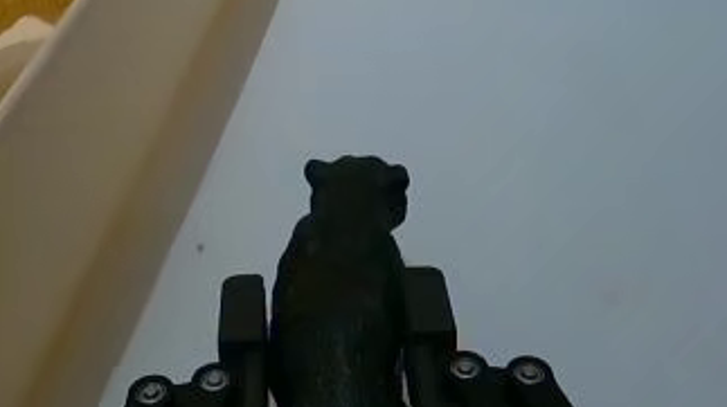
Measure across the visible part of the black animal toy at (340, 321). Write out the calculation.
Actual span ≈ 2.4 cm
Opposite edges: (271, 321), (404, 321)
Span in the image = 404 - 271 = 133 px
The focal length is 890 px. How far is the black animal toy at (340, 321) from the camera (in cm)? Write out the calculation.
Depth = focal length · actual span / span in the image = 890 · 2.4 / 133 = 16.1 cm
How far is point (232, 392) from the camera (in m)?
0.147
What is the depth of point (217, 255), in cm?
23.2
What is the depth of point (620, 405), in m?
0.201
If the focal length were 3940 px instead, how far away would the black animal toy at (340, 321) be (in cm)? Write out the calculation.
Depth = focal length · actual span / span in the image = 3940 · 2.4 / 133 = 71.1 cm
